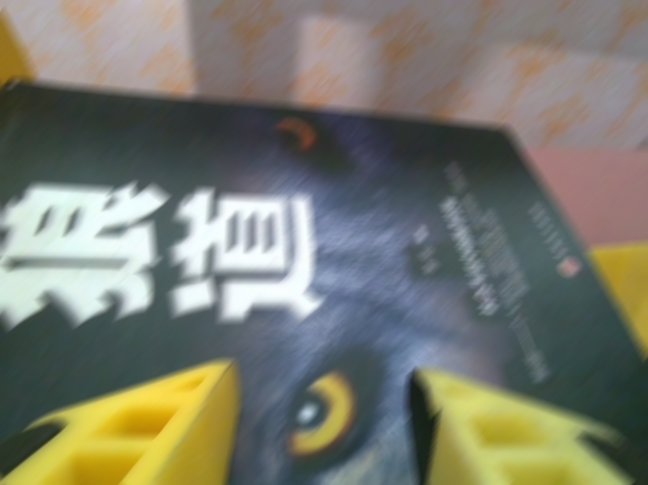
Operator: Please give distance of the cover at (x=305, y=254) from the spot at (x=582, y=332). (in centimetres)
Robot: 9.8 cm
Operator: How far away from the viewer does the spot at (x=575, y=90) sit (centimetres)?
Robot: 42.7 cm
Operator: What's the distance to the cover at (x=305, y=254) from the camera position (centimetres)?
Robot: 13.5 cm
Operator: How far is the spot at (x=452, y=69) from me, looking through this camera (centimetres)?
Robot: 40.2 cm
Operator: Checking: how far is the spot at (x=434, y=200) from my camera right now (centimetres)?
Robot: 15.9 cm
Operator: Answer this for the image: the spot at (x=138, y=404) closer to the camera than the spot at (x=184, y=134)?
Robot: Yes
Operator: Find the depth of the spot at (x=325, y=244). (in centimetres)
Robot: 13.8 cm
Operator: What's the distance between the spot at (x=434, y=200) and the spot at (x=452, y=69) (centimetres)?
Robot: 30.4 cm
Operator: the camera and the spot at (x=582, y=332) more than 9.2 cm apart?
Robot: Yes
